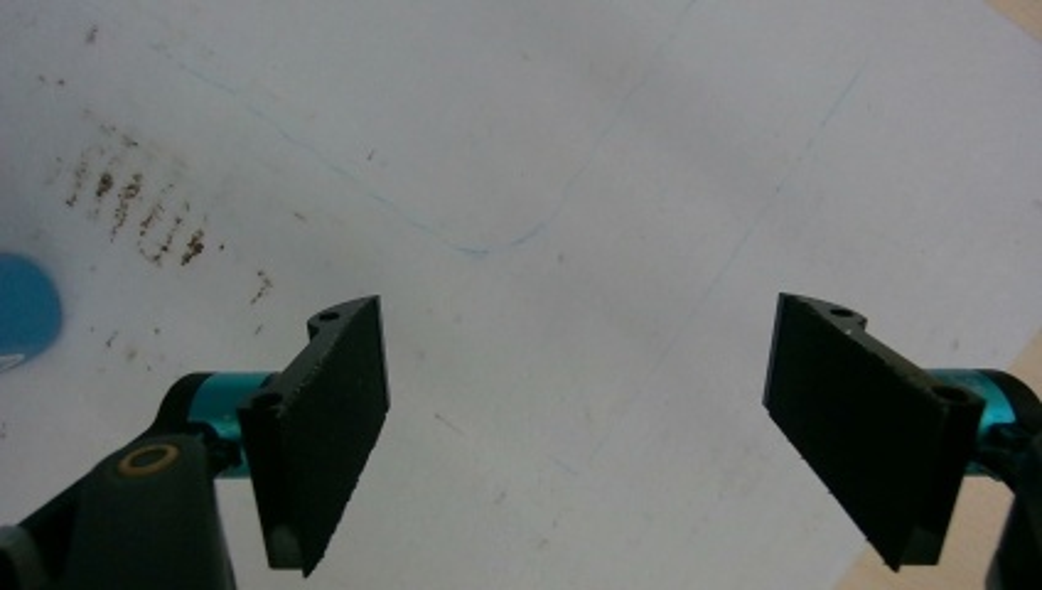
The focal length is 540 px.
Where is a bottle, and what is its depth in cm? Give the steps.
Location: (25, 308)
Endpoints: (30, 261), (30, 357)
Size in pixels = 357 - 261 = 96 px
True size ≈ 4.0 cm
Distance from the camera = focal length × true size / size in pixels = 540 × 4.0 / 96 = 22.5 cm
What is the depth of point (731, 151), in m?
0.220
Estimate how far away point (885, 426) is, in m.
0.075
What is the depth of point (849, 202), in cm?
22.1
